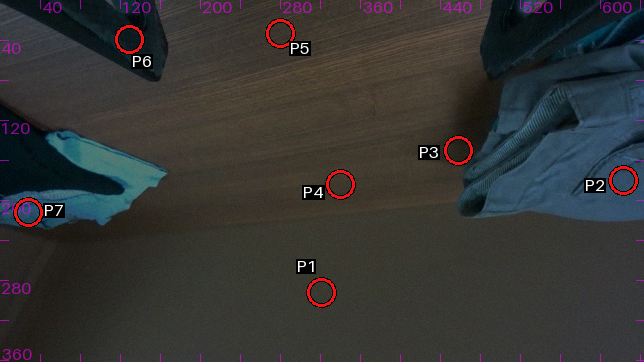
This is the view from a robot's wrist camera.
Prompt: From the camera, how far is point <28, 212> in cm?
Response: approx. 63.4 cm

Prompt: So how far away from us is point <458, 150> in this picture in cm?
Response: approx. 44.4 cm

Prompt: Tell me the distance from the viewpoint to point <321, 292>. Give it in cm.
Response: approx. 59.3 cm

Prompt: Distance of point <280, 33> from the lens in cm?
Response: approx. 29.4 cm

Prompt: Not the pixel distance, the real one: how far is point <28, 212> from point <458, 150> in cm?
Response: approx. 79.1 cm

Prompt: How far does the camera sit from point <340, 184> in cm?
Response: approx. 54.1 cm

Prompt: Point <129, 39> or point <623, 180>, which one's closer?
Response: point <129, 39>

